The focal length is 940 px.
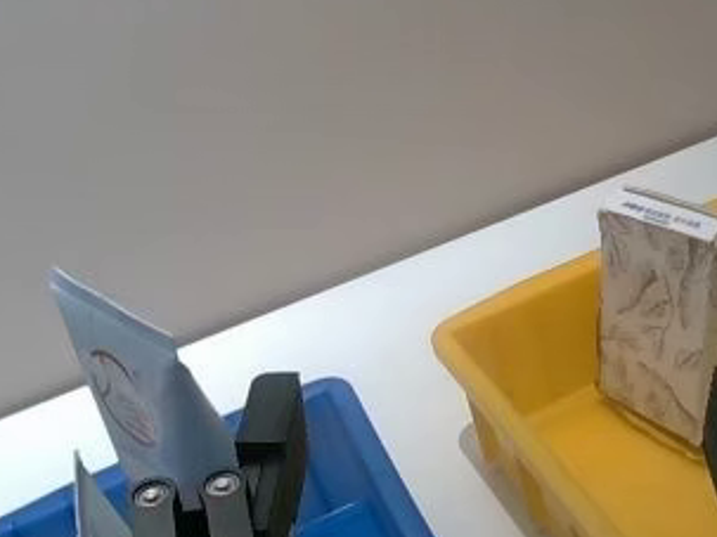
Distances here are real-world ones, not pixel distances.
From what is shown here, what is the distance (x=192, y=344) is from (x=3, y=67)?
0.194 metres

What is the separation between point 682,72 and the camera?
0.642 metres

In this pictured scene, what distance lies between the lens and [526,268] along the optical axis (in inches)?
23.18

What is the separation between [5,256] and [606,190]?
0.388 meters

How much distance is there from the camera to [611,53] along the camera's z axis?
0.613 metres

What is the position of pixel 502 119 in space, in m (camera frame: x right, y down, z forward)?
(0.095, -0.097, 0.605)

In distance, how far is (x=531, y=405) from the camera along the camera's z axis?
44.7cm

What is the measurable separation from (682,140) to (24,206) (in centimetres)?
44.7

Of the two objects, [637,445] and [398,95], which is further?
[398,95]

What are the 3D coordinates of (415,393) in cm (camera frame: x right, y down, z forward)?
(3.1, 6.8, 50.4)

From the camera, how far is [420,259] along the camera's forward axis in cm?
62.2

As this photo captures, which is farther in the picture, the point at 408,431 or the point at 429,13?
the point at 429,13

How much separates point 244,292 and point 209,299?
2.2 centimetres

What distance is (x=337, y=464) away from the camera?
0.434m

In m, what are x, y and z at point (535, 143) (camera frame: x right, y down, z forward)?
(0.120, -0.085, 0.623)

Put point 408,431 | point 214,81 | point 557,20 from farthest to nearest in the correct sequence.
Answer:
point 557,20, point 214,81, point 408,431

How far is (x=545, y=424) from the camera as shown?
1.450 feet

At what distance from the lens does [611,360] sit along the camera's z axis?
435mm

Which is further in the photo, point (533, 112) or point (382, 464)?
point (533, 112)

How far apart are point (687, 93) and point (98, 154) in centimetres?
40.3

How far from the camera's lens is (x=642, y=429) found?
0.430 metres

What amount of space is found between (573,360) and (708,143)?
0.298 meters

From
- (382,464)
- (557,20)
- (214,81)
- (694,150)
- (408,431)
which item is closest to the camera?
(382,464)
